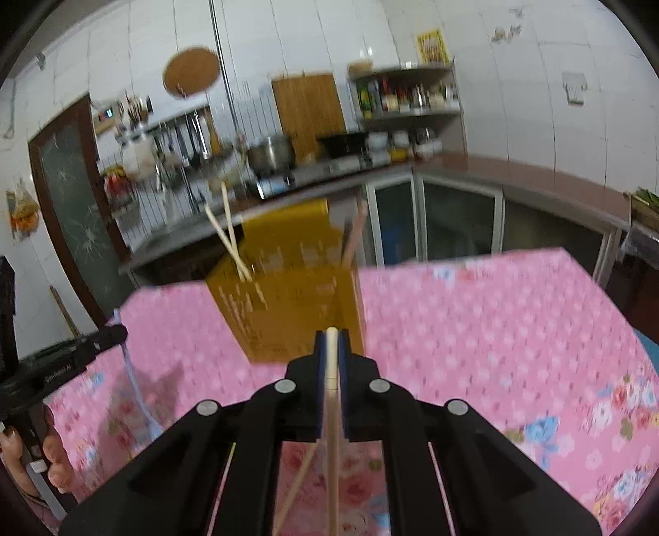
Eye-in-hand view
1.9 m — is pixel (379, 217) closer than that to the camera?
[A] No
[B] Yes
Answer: B
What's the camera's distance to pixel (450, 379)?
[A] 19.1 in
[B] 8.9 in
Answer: B
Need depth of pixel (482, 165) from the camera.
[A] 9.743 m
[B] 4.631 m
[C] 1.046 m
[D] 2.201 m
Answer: C
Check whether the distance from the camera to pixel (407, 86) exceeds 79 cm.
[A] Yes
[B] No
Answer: A
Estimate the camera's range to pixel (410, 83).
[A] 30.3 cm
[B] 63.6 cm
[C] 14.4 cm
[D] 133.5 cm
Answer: D
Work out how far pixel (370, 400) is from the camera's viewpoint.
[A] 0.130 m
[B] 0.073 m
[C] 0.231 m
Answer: B
